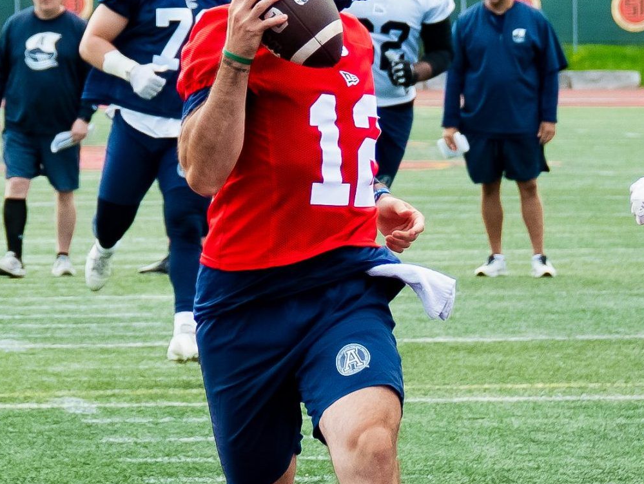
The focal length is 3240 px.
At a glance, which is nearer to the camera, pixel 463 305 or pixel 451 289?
pixel 451 289

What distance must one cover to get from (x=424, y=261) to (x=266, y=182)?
15.9m

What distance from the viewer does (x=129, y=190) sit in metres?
16.2

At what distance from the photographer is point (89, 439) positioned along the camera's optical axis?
13.1 meters

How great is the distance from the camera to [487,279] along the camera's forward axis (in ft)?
71.2

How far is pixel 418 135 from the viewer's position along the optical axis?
4828cm

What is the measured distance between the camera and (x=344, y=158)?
7.58 m

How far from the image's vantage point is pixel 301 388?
7.34 m

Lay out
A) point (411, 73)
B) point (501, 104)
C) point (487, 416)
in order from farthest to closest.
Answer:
point (501, 104)
point (411, 73)
point (487, 416)

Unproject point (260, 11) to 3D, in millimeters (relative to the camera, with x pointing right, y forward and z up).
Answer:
(-130, 6796, 482)

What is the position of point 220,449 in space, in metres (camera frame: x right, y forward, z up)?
(-0.24, 7.60, -0.49)

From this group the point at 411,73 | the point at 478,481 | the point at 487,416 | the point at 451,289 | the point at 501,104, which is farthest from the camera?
the point at 501,104

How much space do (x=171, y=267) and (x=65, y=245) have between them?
7.29 m

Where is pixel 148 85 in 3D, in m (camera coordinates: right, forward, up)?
(-0.82, 15.28, 0.74)

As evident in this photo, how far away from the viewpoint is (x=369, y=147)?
305 inches

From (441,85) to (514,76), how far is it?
5336cm

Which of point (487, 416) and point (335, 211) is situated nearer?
point (335, 211)

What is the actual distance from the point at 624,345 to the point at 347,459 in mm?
10251

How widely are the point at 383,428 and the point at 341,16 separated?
3.75 ft

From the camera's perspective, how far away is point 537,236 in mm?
21825

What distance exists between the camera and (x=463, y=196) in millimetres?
32068

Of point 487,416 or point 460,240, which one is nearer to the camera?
point 487,416

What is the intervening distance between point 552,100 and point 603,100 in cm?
4496
